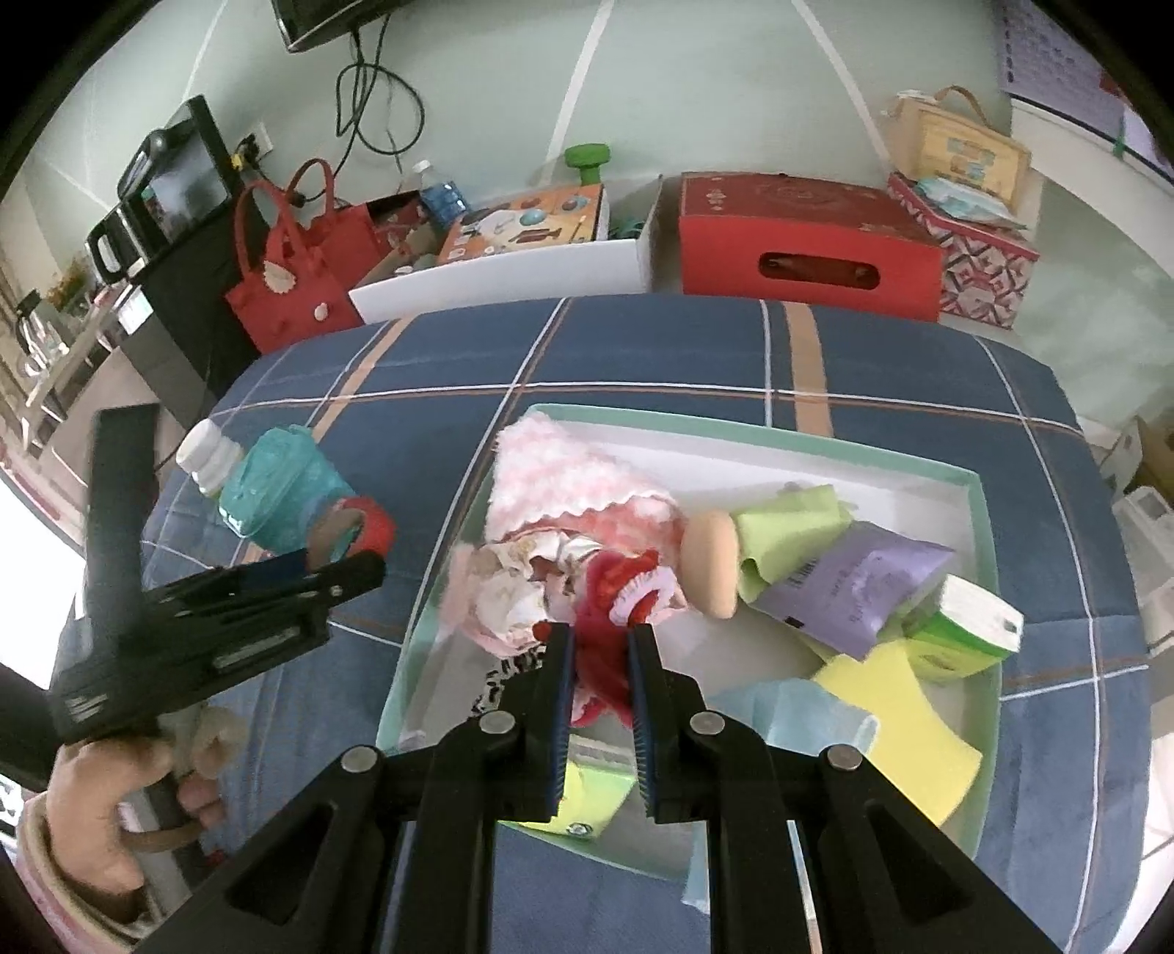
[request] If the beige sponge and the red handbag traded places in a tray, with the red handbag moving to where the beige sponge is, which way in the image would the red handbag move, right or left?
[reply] right
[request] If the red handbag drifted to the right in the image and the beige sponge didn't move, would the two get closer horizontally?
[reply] yes
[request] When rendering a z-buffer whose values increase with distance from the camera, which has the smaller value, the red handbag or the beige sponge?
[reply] the beige sponge
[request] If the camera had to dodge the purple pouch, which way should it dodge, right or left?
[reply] left
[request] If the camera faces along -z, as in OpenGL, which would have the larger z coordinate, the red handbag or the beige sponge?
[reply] the beige sponge
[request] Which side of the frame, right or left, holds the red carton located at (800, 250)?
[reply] right
